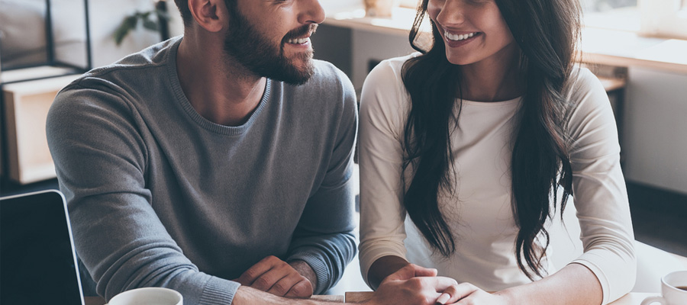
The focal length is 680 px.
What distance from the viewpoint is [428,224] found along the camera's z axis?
1.37 m

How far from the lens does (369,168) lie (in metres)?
1.33

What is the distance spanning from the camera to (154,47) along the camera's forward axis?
4.31 feet

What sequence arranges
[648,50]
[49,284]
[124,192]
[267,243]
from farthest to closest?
1. [648,50]
2. [267,243]
3. [124,192]
4. [49,284]

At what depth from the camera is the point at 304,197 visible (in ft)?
4.40

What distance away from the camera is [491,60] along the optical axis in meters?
1.40

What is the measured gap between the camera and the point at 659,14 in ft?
9.68

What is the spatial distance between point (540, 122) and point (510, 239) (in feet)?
0.83

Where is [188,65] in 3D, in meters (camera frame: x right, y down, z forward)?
(-0.28, -0.16, 1.24)

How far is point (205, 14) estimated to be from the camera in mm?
1225

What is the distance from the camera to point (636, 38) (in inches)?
117

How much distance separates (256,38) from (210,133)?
0.63ft

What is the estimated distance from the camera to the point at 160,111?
3.88 feet

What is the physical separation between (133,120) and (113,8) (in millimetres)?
3019

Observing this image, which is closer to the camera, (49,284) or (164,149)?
(49,284)

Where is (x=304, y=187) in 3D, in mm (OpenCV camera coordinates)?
(-77, 68, 1332)

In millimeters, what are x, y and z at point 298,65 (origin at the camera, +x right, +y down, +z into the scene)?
(-82, -160, 1253)

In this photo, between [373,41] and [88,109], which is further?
[373,41]

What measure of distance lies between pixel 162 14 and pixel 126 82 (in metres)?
3.04

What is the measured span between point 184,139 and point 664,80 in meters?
2.34

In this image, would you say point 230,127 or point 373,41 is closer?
point 230,127

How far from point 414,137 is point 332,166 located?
0.17m

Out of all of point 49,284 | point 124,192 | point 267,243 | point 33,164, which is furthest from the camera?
point 33,164
